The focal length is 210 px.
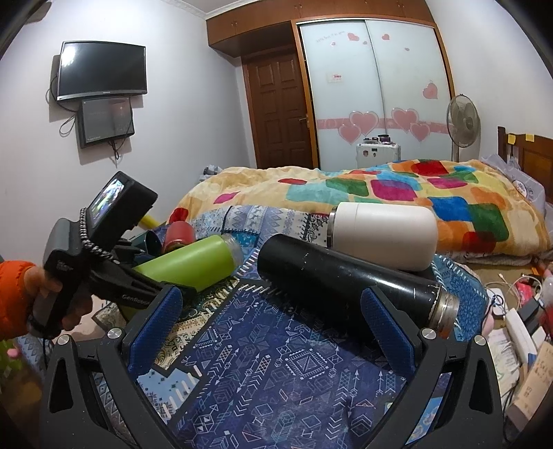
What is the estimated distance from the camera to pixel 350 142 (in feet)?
6.074

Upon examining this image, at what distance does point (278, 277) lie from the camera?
0.713 feet

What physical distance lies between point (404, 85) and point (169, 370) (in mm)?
2361

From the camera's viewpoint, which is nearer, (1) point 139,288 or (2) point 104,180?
(1) point 139,288

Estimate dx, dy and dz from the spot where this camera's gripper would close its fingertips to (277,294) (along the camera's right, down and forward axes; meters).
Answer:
(0.007, 0.042, 0.117)

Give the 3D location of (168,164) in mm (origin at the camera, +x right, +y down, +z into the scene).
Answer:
(-823, -519, 1537)

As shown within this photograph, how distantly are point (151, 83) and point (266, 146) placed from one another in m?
1.800

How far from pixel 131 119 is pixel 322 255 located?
149.4 cm

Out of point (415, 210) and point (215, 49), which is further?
point (215, 49)

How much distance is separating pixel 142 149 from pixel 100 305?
140.3 centimetres

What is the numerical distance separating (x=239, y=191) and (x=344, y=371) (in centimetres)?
64.5

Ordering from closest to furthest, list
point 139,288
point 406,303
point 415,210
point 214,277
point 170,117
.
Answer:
point 406,303 < point 139,288 < point 415,210 < point 214,277 < point 170,117

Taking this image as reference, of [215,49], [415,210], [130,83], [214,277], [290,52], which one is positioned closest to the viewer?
[415,210]

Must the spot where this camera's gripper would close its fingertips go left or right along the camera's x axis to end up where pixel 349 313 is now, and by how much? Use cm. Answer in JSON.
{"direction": "right", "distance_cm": 6.4}

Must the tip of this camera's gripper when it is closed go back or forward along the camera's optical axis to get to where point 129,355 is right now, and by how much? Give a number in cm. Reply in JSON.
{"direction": "back", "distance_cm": 7.2}

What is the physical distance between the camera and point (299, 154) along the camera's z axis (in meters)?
2.652

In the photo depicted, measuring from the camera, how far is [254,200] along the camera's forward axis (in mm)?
611

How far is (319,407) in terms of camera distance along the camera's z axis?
11.1cm

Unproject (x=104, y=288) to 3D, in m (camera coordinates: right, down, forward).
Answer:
(-0.141, 0.051, 0.136)

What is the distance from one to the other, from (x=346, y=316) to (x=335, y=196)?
1.525 feet

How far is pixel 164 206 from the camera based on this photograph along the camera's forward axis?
4.983 ft

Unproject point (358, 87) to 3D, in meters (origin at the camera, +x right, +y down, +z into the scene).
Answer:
(0.835, -1.340, 1.577)

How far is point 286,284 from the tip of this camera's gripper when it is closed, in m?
0.086

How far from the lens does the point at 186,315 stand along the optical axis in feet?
0.738

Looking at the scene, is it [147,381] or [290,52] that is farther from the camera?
[290,52]

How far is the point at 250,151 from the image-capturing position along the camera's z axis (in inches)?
112.49

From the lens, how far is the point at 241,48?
2000 millimetres
